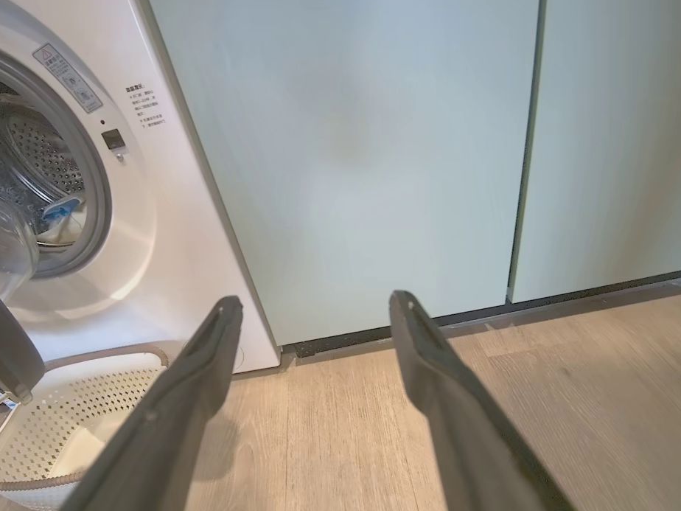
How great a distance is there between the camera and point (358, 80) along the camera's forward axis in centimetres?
40.5

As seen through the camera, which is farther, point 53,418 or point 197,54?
point 53,418

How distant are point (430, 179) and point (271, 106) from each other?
22.4 centimetres

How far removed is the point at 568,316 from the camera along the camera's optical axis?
694mm

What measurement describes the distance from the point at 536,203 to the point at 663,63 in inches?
8.27

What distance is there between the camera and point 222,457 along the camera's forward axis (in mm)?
555

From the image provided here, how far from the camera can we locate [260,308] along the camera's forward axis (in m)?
0.583

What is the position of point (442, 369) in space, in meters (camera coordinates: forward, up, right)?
(0.077, -0.024, 0.021)

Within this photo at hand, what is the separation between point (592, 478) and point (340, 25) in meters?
0.625

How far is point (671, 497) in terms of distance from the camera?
43.2 cm

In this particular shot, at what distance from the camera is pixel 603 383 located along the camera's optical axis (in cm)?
57.4

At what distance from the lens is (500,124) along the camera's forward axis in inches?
17.83

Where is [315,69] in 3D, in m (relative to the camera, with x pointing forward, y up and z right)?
(0.393, 0.204, -0.028)

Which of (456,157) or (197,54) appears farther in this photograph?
(456,157)

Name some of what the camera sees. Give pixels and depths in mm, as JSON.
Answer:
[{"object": "washing machine", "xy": [164, 214], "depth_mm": 464}, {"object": "basket", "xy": [68, 428], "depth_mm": 612}]

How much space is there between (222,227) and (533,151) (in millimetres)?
422

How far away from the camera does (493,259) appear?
1.886ft

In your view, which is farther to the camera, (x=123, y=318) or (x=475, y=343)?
(x=475, y=343)
